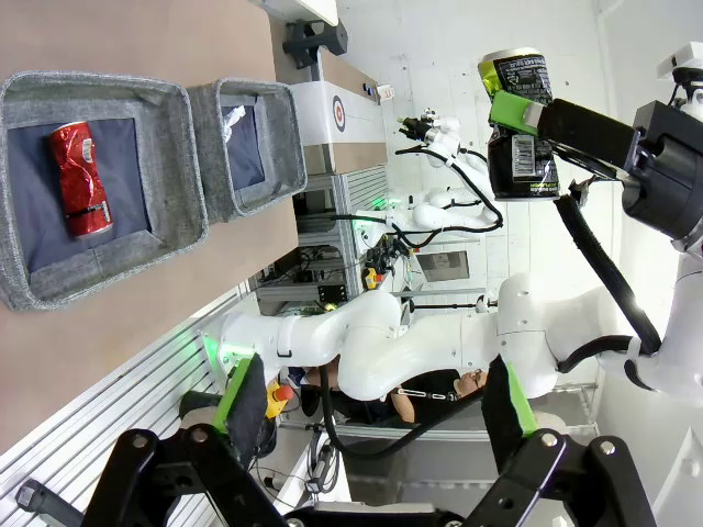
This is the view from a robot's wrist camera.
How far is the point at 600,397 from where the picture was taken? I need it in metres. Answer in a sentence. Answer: The point at 600,397 appears at a camera distance of 3.24 m.
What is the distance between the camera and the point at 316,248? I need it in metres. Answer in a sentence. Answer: Seen from the camera, the point at 316,248 lies at a depth of 2.33 m.
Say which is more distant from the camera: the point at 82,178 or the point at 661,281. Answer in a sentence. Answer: Between the point at 82,178 and the point at 661,281, the greater distance from the camera belongs to the point at 661,281.
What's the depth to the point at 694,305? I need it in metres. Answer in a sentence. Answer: The distance from the camera to the point at 694,305 is 0.26 m.
